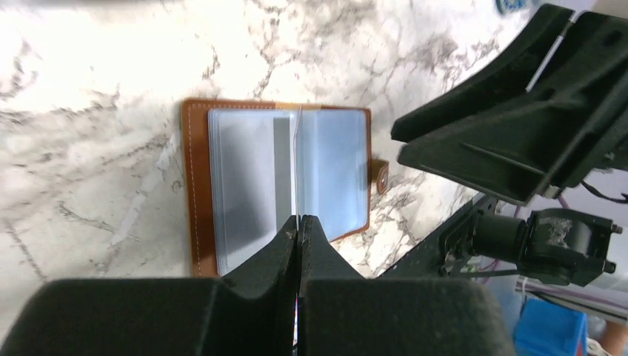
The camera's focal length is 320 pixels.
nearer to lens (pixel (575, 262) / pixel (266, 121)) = pixel (266, 121)
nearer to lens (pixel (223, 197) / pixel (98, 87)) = pixel (98, 87)
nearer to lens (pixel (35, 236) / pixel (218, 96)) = pixel (35, 236)
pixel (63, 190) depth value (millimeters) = 135
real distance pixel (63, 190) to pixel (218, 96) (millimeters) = 85
